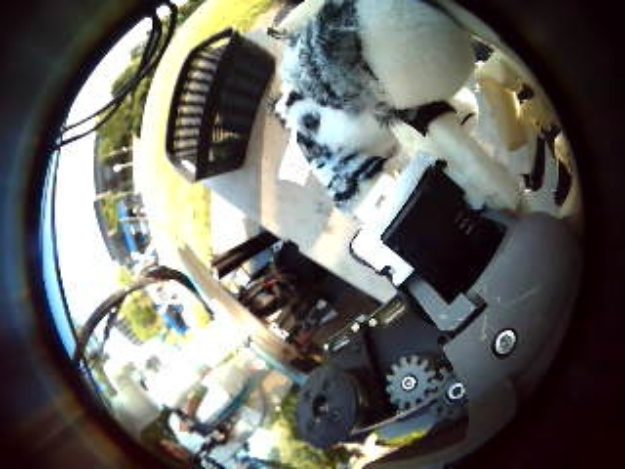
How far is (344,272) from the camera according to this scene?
1.135 feet

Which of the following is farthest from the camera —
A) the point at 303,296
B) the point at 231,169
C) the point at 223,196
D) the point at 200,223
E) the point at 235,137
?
the point at 200,223

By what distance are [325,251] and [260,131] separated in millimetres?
323

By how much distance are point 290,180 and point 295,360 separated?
0.413 m

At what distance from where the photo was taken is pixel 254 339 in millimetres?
292

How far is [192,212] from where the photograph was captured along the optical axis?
5.899 feet

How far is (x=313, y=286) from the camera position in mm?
434

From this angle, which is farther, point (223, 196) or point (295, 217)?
point (223, 196)

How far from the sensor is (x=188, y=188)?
1.645 meters

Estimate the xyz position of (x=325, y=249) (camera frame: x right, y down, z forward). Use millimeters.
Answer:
(33, 44, 345)

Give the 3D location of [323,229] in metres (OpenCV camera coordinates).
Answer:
(0.027, -0.002, 0.326)

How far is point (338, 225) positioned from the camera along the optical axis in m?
0.305

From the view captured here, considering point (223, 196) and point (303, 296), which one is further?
point (223, 196)

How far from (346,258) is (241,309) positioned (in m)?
0.293

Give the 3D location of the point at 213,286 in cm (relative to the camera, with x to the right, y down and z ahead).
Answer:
(-26.9, 15.4, 34.9)

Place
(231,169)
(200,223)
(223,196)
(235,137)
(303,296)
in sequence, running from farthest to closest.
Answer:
(200,223), (223,196), (303,296), (231,169), (235,137)

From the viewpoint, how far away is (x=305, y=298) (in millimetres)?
396

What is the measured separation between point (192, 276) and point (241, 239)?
1.104m

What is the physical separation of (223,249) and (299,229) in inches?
68.25

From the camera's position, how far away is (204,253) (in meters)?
2.058

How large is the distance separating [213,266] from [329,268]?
0.312 m

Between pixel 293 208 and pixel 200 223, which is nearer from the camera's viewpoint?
pixel 293 208

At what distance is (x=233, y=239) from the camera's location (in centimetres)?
149.2
